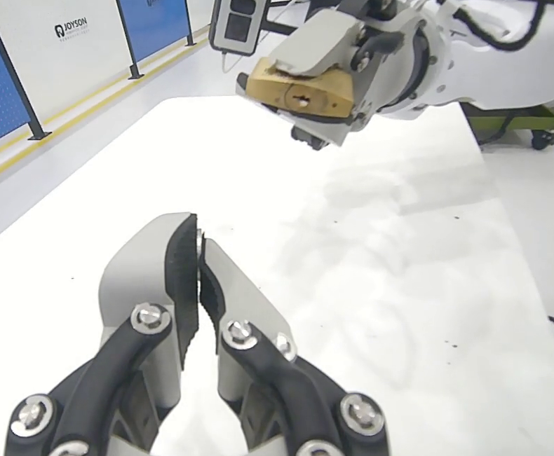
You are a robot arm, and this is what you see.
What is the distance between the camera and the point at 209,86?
Depth: 2928 mm.
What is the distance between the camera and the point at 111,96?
Depth: 2799 mm.
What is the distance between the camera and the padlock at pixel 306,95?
Depth: 184 mm.
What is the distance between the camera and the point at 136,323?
Depth: 78 mm.
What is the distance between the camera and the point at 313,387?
Depth: 76 mm.
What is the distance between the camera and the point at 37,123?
Depth: 2169 mm.
